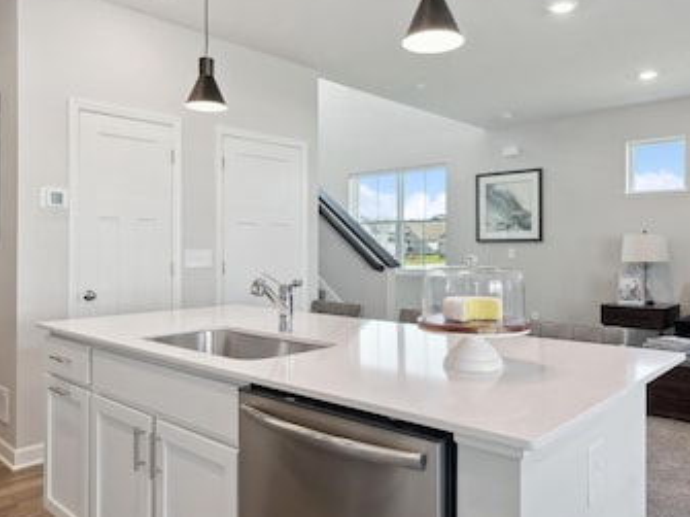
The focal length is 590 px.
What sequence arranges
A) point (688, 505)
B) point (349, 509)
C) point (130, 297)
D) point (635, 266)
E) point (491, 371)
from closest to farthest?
point (349, 509), point (491, 371), point (688, 505), point (130, 297), point (635, 266)

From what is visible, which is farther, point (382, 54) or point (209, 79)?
point (382, 54)

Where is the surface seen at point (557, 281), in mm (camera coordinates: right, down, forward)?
(2502, 266, 6927)

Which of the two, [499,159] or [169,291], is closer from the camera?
[169,291]

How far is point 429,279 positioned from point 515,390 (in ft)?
1.35

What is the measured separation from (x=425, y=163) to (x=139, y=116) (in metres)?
4.91

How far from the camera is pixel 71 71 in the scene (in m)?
3.60

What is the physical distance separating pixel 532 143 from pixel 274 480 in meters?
6.47

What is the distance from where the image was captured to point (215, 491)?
1.67 metres

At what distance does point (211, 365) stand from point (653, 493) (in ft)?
8.02

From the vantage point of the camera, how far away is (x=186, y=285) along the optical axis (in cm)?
420

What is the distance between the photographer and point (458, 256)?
7.75m

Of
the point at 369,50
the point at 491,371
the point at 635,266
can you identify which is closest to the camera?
the point at 491,371

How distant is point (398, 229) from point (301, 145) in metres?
3.73

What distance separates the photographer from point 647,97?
6.02 metres

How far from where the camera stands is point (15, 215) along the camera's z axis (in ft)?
11.2

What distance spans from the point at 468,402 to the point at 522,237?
6267mm

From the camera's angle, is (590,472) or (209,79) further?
(209,79)

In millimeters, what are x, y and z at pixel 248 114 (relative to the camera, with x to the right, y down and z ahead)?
(-735, -1102, 4566)

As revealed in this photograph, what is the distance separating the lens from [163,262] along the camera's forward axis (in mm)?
4038

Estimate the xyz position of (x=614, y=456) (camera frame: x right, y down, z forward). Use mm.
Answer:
(665, 486, 1444)

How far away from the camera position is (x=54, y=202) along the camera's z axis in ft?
11.6

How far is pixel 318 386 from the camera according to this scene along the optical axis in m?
1.41
